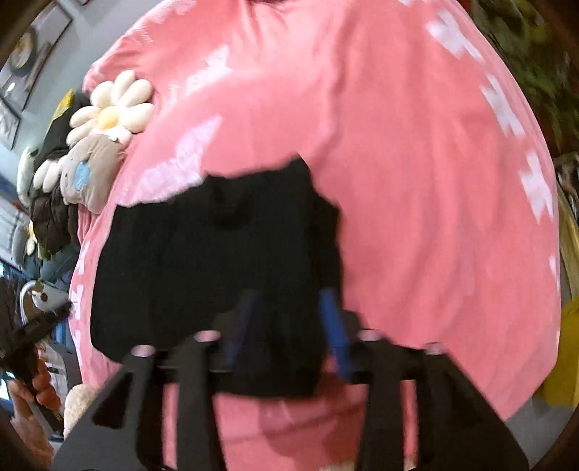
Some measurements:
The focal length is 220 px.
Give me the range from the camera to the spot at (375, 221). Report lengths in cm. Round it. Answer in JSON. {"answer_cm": 21}
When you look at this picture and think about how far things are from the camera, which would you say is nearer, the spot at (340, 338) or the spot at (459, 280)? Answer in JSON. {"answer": "spot at (340, 338)"}
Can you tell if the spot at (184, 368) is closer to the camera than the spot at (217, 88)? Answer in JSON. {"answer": true}
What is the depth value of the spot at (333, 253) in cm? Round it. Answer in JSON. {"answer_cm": 19}
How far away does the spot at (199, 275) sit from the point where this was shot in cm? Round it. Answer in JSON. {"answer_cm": 20}
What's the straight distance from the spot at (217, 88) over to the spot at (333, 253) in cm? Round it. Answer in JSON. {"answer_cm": 54}
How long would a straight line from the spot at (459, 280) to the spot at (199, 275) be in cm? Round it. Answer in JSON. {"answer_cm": 25}
